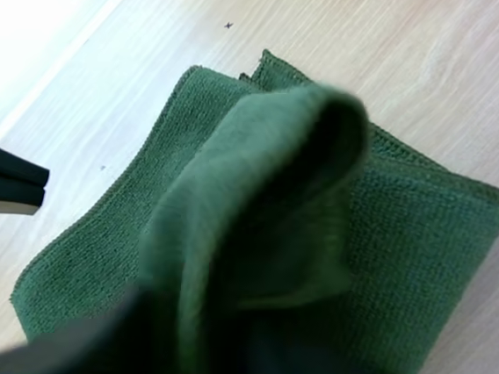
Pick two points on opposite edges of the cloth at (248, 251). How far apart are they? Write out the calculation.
Actual size ≈ 16.3 cm
Endpoints: (121, 177), (426, 355)
Size in pixels = √((426 - 121)² + (355 - 177)²) = 353 px
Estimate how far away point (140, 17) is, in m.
0.244
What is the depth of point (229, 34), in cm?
21.1
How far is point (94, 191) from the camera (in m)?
0.218
